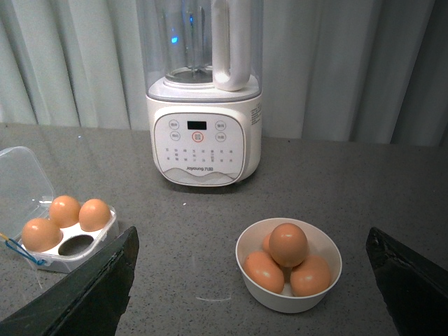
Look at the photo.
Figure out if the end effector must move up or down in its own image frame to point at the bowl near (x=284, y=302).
down
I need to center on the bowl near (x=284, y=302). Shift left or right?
right
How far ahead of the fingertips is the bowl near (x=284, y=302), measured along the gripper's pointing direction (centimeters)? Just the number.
10.6
